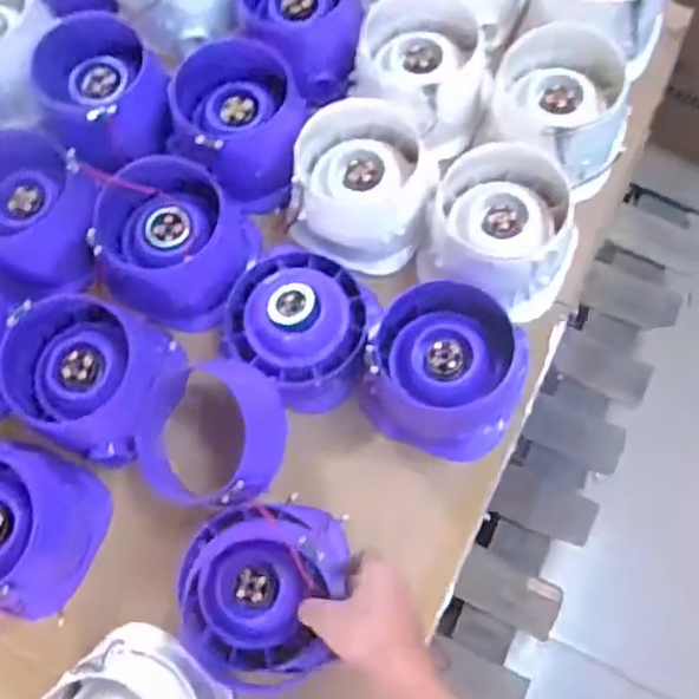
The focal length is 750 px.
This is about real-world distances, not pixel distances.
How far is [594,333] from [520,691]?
0.565 m

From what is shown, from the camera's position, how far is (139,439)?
0.641 metres

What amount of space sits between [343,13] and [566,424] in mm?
690

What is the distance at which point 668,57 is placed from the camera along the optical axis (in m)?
0.816

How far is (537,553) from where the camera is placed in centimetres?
113.8

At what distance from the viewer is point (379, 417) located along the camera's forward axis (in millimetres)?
652

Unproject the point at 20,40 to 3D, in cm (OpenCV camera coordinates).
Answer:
(-32.3, -30.3, 73.2)

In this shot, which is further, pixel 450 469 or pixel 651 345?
pixel 651 345

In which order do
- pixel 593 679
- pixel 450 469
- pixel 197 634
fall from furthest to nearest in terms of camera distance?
pixel 593 679, pixel 450 469, pixel 197 634

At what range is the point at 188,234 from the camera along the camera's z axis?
67.5 centimetres

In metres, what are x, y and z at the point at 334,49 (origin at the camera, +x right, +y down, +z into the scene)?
(-0.015, -0.305, 0.758)

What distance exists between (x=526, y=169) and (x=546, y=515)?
0.634 m

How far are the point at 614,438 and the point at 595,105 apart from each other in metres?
0.606

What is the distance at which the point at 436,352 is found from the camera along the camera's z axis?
628 mm

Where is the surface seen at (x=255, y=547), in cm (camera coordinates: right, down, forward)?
(-7.4, 15.6, 59.0)

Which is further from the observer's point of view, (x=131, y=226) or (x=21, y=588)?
(x=131, y=226)

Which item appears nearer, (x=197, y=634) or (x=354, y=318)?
(x=197, y=634)

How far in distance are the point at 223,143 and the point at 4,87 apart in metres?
0.242

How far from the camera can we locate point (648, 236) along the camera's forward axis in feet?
4.166

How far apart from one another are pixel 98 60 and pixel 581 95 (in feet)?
1.523

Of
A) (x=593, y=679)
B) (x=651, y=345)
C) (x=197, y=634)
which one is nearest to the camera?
(x=197, y=634)

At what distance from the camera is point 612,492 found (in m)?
1.340

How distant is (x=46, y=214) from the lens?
677mm
